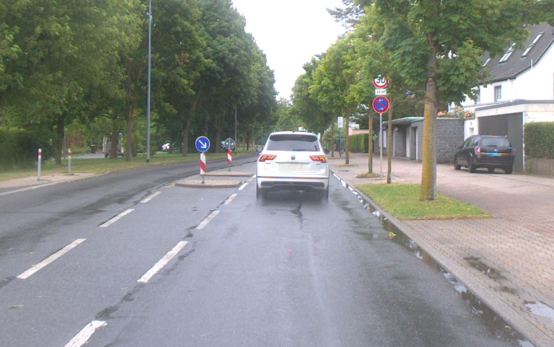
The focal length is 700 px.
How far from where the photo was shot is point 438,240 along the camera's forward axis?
408 inches

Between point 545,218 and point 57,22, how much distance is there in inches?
818

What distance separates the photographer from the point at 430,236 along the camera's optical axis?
10.8m

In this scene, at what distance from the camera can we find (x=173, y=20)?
4011cm

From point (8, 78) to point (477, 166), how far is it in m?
18.6

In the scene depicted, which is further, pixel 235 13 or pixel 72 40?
pixel 235 13

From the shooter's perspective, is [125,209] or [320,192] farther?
[320,192]

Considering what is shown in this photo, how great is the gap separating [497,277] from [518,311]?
147 centimetres

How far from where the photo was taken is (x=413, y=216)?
13.3 m

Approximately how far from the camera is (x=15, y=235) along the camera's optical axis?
1050cm

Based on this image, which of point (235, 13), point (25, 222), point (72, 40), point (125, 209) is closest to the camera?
point (25, 222)

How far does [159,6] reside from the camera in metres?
40.7

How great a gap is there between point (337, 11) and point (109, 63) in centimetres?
3019

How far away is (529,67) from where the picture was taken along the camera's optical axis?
4679 centimetres

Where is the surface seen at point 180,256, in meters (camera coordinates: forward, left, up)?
(9.07, 1.24, -1.01)

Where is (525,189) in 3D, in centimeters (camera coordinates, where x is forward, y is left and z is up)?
(1849, -655, -40)

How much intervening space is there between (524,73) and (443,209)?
35687 mm

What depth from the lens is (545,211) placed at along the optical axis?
13512 millimetres

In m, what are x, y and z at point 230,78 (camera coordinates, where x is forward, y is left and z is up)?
(51.26, 3.41, 6.61)

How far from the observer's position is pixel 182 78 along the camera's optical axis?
41246 mm

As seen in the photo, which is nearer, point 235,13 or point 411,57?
point 411,57

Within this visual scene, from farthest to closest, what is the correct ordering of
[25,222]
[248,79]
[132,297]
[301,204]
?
[248,79] → [301,204] → [25,222] → [132,297]

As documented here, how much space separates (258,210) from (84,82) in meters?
21.0
